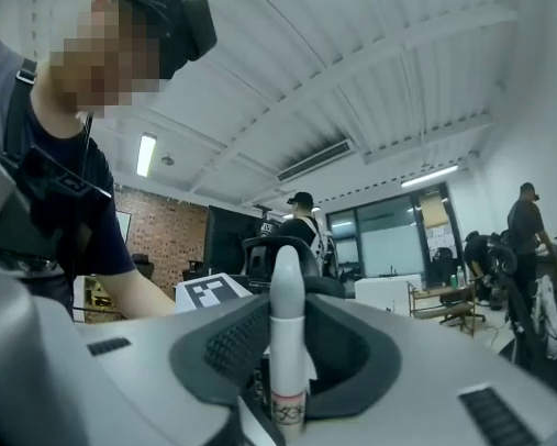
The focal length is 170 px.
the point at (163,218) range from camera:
3.087 m
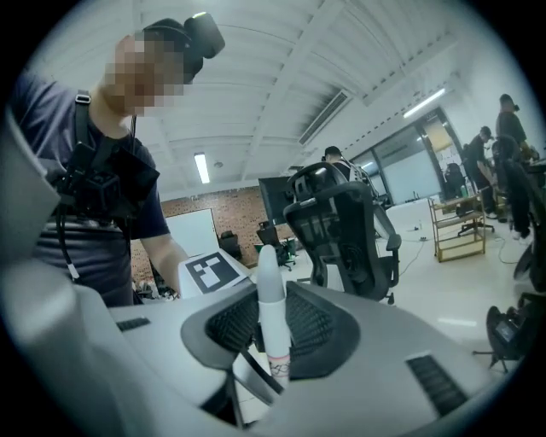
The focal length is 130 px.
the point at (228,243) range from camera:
3.148 m
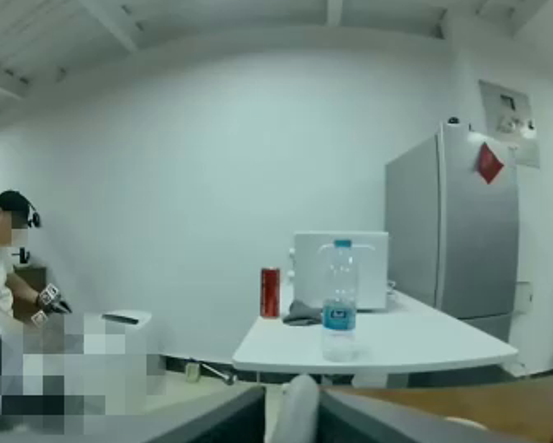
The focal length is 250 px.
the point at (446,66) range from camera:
1.629 m
